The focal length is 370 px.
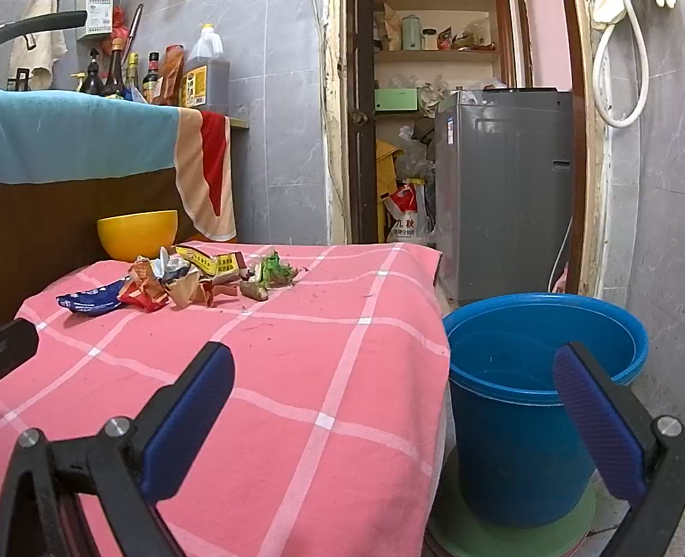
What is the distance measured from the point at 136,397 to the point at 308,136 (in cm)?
80.1

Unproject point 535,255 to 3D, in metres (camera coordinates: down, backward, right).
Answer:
(-0.074, -1.229, 0.703)

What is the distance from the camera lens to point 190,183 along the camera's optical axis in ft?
2.267

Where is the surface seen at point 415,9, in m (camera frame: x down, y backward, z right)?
(-1.633, -1.806, 0.404)

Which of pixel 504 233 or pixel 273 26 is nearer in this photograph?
pixel 273 26

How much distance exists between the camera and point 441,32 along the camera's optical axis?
1.801 m

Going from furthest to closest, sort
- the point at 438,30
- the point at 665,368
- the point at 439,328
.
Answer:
1. the point at 438,30
2. the point at 665,368
3. the point at 439,328

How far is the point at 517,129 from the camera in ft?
3.624

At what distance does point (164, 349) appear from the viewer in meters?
0.262

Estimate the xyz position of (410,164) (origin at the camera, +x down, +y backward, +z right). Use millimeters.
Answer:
(-581, -1806, 339)

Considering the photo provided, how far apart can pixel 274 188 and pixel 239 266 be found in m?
0.549

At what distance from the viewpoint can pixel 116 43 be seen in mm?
698

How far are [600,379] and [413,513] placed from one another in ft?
0.449

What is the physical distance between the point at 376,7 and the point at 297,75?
141.6 cm

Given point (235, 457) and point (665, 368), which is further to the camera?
point (665, 368)

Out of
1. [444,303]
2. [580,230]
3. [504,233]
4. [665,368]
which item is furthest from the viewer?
[444,303]

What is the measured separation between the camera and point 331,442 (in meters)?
0.187

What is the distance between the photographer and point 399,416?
215 millimetres

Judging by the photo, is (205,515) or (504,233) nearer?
(205,515)

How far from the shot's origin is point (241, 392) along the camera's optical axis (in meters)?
0.220

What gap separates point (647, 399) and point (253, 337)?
0.986 meters

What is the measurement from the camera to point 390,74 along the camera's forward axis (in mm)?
1939

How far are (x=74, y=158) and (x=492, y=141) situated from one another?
1.192 metres
